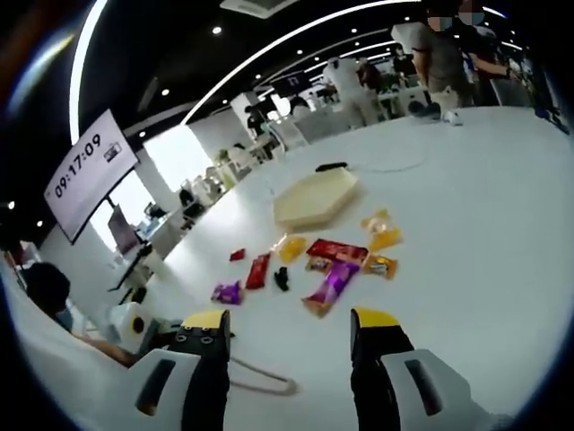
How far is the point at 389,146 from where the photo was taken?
1.688 feet

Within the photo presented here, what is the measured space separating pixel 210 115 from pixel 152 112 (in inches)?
93.81

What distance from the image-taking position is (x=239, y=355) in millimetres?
207

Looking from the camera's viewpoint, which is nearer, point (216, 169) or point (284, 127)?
point (284, 127)

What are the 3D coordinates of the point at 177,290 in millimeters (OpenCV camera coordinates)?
(-312, 188, 430)

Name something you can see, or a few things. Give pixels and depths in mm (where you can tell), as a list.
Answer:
- wall screen (90, 171)
- snacks (330, 285): 223 mm

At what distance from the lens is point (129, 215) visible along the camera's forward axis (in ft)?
10.903

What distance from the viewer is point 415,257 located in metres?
0.204

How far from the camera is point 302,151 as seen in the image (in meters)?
0.992

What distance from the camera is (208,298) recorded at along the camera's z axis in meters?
0.342

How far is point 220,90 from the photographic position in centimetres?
437.0

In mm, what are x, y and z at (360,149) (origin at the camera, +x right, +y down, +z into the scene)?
(247, -258, 611)

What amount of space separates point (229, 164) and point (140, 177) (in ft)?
8.260

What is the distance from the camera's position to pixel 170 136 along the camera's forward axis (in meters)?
4.265

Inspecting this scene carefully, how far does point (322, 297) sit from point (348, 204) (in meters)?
0.220

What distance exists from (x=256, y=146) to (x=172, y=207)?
9.056 ft

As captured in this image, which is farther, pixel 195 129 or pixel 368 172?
pixel 195 129

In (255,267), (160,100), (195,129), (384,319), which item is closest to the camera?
(384,319)
